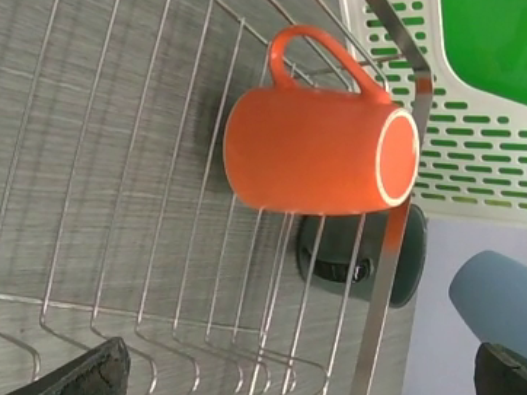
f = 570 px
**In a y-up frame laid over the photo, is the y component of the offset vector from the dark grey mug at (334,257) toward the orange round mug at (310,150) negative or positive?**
positive

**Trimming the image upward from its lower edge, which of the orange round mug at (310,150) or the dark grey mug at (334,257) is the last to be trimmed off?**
the orange round mug

